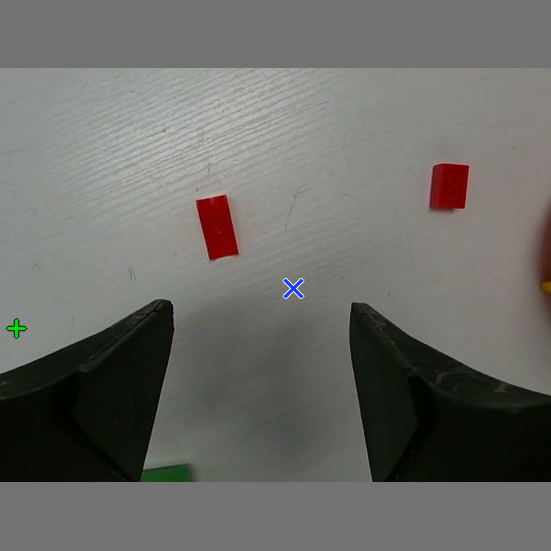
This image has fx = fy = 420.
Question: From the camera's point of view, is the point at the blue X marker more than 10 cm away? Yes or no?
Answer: Yes

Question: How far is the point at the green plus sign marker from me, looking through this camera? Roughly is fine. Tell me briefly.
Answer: 22 cm or so.

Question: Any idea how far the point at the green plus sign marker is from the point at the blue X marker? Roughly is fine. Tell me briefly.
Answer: Looks like 15 cm.

